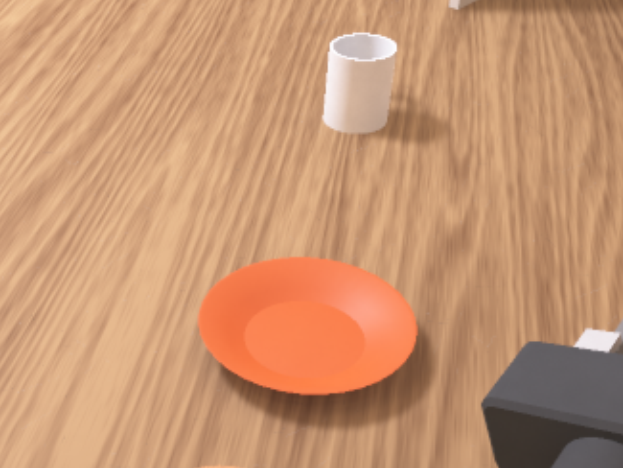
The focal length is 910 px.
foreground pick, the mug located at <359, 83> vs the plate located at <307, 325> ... The plate.
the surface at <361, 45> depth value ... 104.4 cm.
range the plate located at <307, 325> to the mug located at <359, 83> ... 34.1 cm.
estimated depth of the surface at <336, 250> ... 84.3 cm.
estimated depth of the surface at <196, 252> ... 82.8 cm.
